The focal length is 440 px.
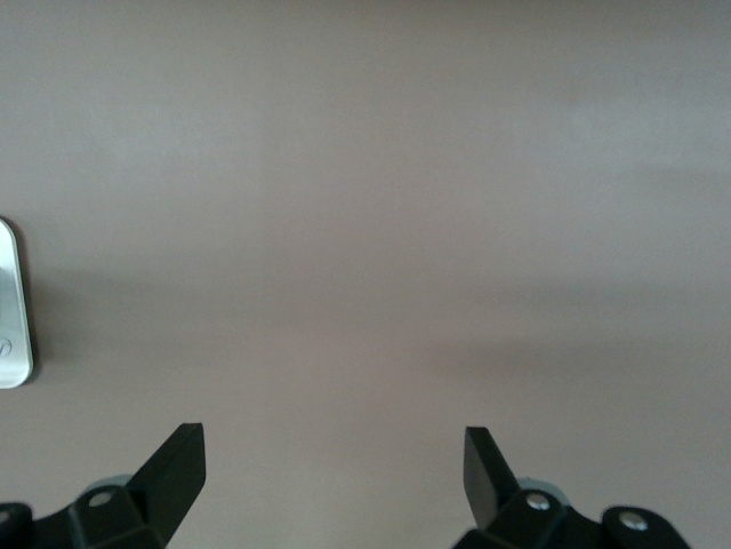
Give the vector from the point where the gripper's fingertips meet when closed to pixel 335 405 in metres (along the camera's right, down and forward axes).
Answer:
(-0.032, 0.107, 0.408)

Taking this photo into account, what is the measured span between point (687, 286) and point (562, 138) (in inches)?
9.49

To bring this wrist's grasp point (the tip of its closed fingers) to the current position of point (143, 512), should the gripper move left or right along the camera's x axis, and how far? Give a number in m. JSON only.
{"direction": "left", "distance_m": 0.047}

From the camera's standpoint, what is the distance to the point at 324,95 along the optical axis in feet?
1.637

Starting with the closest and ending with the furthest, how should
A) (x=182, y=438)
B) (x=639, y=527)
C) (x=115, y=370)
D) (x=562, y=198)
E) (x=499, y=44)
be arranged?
(x=639, y=527) < (x=182, y=438) < (x=499, y=44) < (x=562, y=198) < (x=115, y=370)

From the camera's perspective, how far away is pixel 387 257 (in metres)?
0.534

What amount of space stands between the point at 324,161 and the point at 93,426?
0.462 m

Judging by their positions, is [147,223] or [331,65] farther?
[147,223]

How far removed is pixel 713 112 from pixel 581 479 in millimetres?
480

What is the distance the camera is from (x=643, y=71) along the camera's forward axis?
0.491 metres

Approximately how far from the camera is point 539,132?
0.505 m

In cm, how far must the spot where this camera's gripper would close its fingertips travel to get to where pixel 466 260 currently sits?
39.9

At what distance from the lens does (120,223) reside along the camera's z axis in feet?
1.736

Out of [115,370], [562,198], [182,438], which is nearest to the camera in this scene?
[182,438]

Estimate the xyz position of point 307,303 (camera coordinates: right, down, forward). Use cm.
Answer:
(-7.5, 3.4, 54.6)

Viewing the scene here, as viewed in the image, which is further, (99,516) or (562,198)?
(562,198)

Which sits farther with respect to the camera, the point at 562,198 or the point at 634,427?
the point at 634,427

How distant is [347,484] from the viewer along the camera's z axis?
0.594m

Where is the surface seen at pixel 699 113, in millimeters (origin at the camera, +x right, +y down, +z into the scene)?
(378, -185, 499)

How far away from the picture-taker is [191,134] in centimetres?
50.8

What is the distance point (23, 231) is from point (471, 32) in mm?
577

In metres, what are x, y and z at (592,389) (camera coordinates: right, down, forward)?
(0.287, 0.145, 0.563)

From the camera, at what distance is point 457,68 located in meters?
0.492

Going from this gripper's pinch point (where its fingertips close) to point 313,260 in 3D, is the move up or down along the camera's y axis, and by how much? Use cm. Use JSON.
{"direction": "up", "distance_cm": 7.9}

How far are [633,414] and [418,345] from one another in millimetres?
297

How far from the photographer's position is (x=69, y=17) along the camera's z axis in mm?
486

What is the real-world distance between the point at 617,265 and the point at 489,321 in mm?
168
